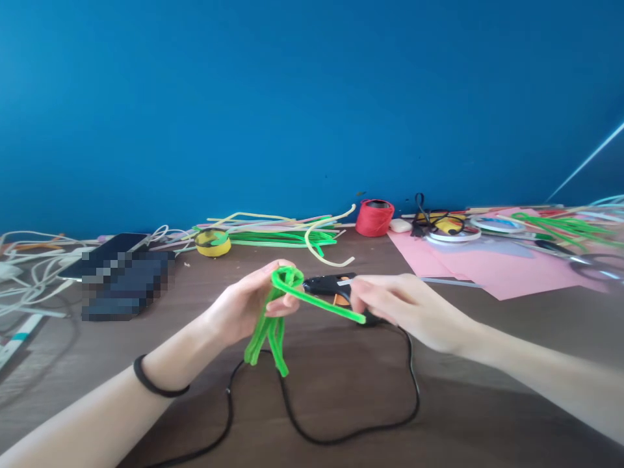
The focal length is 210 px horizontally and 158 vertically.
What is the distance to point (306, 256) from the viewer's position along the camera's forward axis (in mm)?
402

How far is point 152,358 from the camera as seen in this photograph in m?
0.165

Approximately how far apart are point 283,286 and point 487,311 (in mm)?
308

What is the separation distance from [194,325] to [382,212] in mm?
384

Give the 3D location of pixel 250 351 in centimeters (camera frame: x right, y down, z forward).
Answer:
(-6.2, 15.6, 20.1)

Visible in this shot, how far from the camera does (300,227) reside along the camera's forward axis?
0.455 metres

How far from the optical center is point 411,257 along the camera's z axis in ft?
1.320

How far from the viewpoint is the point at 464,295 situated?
1.085 ft

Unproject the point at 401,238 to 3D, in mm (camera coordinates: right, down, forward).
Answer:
(189, 12, 461)

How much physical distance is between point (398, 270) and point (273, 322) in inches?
9.89

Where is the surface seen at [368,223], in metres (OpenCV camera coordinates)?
(0.116, -0.028, 0.443)

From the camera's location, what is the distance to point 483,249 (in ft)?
1.387

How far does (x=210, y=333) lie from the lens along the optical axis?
0.581ft

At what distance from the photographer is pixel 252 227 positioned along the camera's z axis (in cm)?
44.5

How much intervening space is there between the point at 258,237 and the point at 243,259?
75mm

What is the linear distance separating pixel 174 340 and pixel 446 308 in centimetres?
23.2

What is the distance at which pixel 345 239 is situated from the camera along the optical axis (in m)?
0.462
